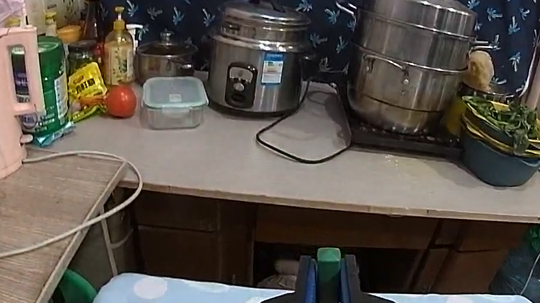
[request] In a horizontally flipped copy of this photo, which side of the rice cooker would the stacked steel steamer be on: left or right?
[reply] left
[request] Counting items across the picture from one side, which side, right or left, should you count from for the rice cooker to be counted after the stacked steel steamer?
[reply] right
